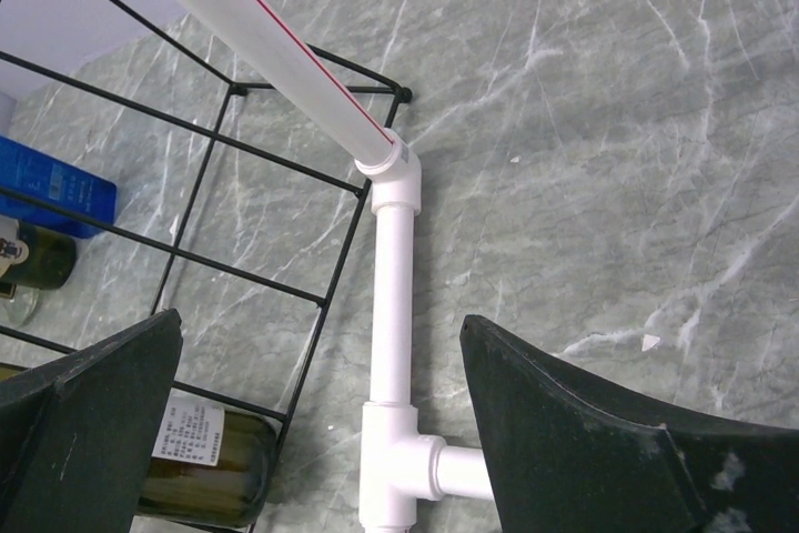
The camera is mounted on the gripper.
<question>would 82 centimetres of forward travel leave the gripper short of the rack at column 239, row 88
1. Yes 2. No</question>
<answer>2</answer>
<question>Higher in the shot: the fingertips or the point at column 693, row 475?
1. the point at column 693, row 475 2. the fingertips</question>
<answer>2</answer>
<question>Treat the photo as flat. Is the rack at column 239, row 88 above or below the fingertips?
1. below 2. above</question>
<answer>2</answer>
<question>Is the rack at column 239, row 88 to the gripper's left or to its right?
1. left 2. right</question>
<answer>1</answer>
